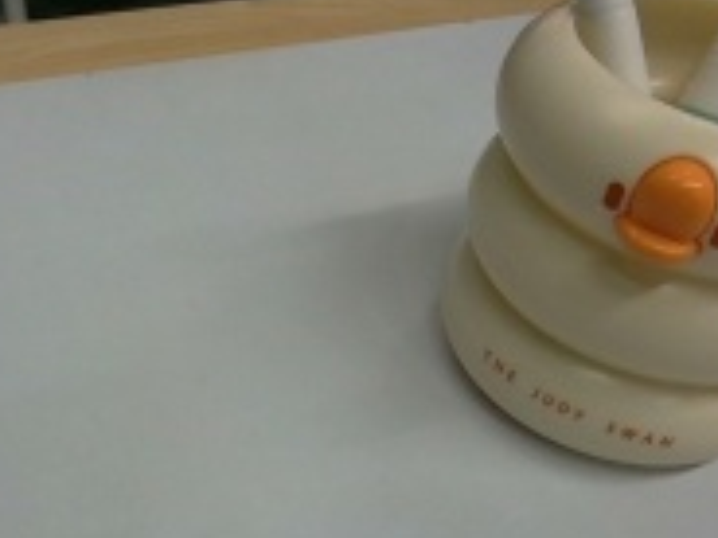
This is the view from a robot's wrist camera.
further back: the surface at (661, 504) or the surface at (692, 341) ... The surface at (661, 504).
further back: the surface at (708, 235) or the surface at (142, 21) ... The surface at (142, 21).
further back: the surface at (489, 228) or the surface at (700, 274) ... The surface at (489, 228).
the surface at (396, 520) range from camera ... 0.213 m.
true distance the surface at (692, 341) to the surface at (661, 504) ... 0.056 m.
